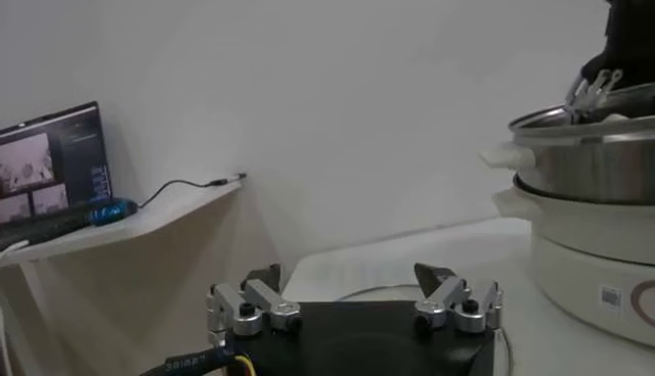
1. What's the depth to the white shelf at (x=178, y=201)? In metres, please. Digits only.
0.593
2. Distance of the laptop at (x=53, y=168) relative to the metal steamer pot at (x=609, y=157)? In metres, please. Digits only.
1.010
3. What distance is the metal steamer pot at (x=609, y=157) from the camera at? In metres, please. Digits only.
0.278
